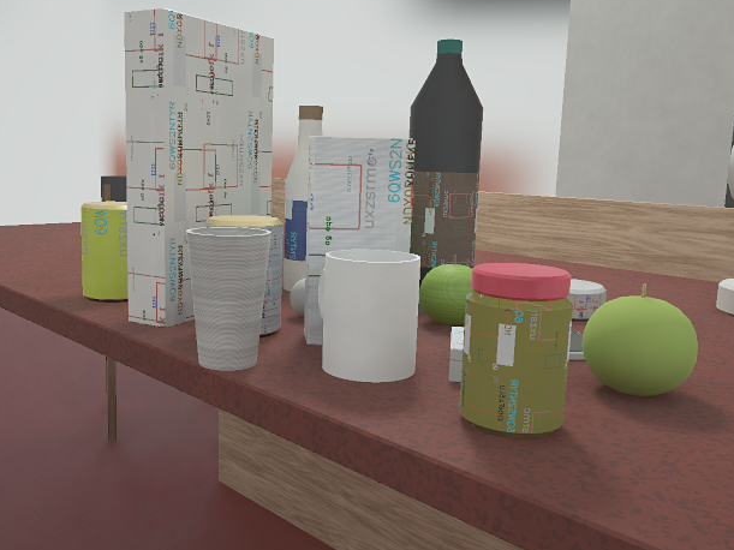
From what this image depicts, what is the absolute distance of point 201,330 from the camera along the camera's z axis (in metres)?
0.57

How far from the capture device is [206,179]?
73.4cm

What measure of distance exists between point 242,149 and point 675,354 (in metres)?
0.47

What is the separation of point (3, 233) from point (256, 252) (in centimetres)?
105.7

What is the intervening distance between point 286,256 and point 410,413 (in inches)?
17.96

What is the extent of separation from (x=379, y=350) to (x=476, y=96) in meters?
0.44

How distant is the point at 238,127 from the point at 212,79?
6.5cm

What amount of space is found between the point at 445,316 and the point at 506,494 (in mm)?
357

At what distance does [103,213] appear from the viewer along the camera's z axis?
78.7cm

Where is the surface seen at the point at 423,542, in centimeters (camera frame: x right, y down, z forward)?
(11.9, 57.2, 157.8)

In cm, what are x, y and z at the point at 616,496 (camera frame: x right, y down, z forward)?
(12.9, 11.5, 39.1)

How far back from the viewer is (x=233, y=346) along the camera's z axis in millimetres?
571

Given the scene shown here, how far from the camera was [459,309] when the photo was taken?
2.411ft

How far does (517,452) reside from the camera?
17.43 inches

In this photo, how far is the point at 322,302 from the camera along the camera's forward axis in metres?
0.64

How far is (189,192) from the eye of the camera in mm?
712

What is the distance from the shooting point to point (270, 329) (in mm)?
683

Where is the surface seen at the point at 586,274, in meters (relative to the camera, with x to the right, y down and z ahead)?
(0.338, -0.001, 1.155)
